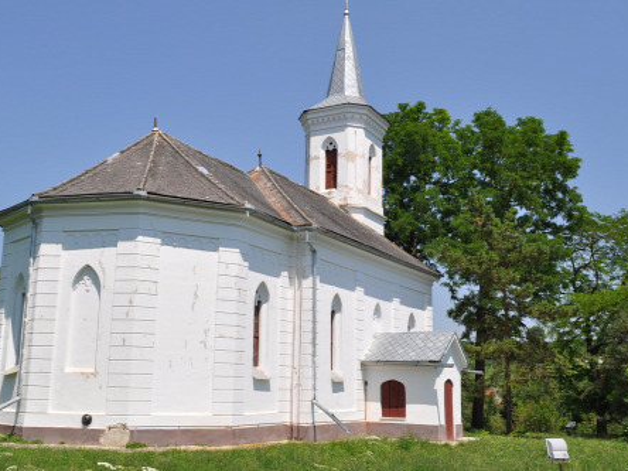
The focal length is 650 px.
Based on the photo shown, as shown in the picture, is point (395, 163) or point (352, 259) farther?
point (395, 163)

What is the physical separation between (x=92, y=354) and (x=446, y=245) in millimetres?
18261

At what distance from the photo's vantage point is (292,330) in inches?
781

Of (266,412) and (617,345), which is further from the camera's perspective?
(617,345)

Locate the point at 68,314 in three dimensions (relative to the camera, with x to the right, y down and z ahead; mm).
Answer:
(-6527, 2105, 17075)

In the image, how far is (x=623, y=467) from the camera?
1522 cm

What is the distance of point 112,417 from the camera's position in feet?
52.2

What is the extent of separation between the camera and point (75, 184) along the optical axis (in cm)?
1815

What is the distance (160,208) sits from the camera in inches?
680

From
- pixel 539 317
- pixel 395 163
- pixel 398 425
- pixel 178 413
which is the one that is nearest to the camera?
pixel 178 413

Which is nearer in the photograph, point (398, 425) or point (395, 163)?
point (398, 425)

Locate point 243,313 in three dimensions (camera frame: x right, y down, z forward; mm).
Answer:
(-1966, 2180, 18093)

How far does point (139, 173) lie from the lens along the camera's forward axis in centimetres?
1823

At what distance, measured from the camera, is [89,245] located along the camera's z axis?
17.3 m

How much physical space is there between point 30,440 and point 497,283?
18.9 metres

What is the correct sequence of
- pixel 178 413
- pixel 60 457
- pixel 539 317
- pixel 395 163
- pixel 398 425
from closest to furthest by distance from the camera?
pixel 60 457 < pixel 178 413 < pixel 398 425 < pixel 539 317 < pixel 395 163

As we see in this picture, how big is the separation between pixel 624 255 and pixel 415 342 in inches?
661

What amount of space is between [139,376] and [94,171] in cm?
643

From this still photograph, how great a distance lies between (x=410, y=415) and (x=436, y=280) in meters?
9.43

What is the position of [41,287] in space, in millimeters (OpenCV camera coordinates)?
(-7314, 1404, 17233)

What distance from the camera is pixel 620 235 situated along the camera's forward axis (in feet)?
112

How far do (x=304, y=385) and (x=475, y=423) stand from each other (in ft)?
52.7

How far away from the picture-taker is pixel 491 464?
15.8 meters
